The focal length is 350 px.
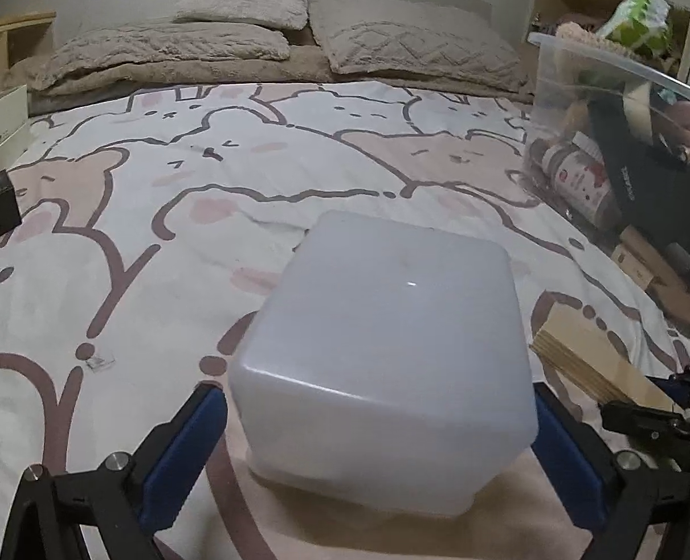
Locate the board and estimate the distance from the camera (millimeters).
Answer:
(594, 358), 166 millimeters

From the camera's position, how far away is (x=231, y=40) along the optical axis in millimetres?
673

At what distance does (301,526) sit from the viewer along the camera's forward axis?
10.3 centimetres

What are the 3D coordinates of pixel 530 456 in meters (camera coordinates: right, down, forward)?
(0.083, 0.080, 0.128)

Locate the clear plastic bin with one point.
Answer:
[652,163]

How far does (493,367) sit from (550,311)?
0.158 meters

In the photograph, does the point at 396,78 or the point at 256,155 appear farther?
the point at 396,78

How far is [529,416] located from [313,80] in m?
0.868

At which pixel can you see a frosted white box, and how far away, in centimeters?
(384, 351), 8.8 centimeters

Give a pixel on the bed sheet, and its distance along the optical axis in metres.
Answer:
(315, 169), 0.348 metres

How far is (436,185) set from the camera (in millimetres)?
349

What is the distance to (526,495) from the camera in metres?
0.113

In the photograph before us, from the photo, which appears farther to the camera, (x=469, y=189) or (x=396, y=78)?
(x=396, y=78)

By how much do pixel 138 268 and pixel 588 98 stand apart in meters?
0.443

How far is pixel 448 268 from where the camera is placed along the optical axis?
0.379ft

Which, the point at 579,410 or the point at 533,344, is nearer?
the point at 579,410

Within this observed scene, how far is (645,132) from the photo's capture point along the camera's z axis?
217 millimetres

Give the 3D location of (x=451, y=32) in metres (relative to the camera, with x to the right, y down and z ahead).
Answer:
(0.311, -0.765, 0.844)

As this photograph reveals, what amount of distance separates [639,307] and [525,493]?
220 millimetres

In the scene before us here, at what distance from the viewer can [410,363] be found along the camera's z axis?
0.281 ft

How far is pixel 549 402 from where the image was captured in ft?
0.288
